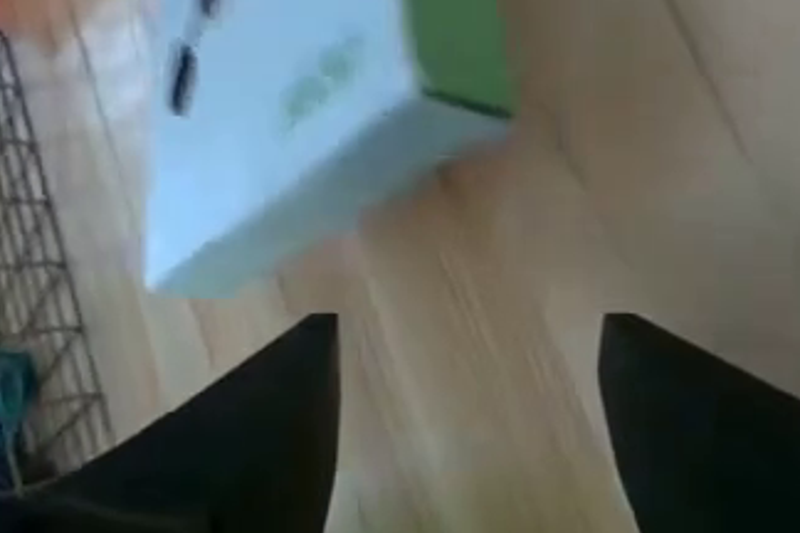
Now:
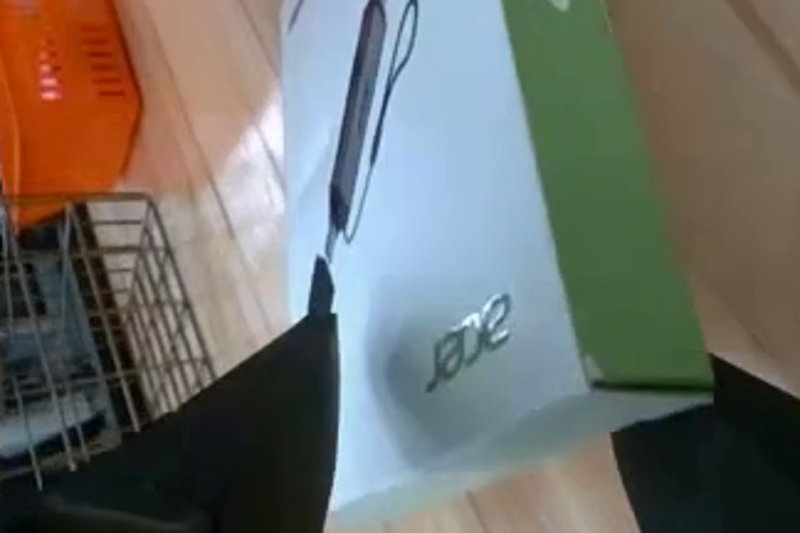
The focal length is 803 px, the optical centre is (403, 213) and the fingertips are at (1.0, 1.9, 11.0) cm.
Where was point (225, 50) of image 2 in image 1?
out of view
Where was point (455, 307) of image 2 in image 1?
[314, 51]
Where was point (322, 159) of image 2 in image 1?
out of view
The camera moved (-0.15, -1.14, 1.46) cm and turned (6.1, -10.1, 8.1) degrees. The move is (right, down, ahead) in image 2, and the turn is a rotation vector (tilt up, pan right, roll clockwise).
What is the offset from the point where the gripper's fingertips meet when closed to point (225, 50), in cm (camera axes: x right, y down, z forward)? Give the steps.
In image 1: out of view, so can't triangulate
Depth ~ 26.4 cm
Right of the camera = (x - centre x) * depth / focal length = (225 - 403) * 26.4 / 803 = -5.9 cm
Down from the camera = (y - centre y) * depth / focal length = (50 - 213) * 26.4 / 803 = -5.4 cm
From the fingertips = (right, down, depth) - fingertips = (-5.9, -5.4, 26.4) - (1.0, 1.9, 11.0) = (-6.9, -7.3, 15.4) cm
Would the fingertips close on that exact spot? no
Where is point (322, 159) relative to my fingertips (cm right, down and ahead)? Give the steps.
In image 1: out of view, so can't triangulate
Depth ~ 15.0 cm
Right of the camera = (x - centre x) * depth / focal length = (322 - 403) * 15.0 / 803 = -1.5 cm
Down from the camera = (y - centre y) * depth / focal length = (159 - 213) * 15.0 / 803 = -1.0 cm
From the fingertips = (right, down, depth) - fingertips = (-1.5, -1.0, 15.0) - (1.0, 1.9, 11.0) = (-2.5, -2.9, 4.0) cm
Would the fingertips close on that exact spot? no
